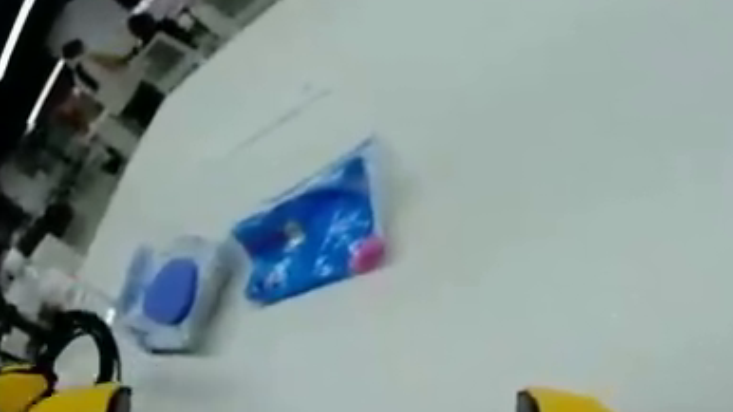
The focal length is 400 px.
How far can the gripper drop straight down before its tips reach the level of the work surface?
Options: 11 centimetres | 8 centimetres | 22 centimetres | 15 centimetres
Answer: 8 centimetres
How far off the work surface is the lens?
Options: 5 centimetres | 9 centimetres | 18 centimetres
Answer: 18 centimetres
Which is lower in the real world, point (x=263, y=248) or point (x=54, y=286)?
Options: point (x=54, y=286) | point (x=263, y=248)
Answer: point (x=263, y=248)
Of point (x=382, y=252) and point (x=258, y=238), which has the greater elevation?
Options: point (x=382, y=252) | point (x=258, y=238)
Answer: point (x=258, y=238)
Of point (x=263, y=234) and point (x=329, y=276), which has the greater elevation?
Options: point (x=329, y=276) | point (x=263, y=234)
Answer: point (x=263, y=234)
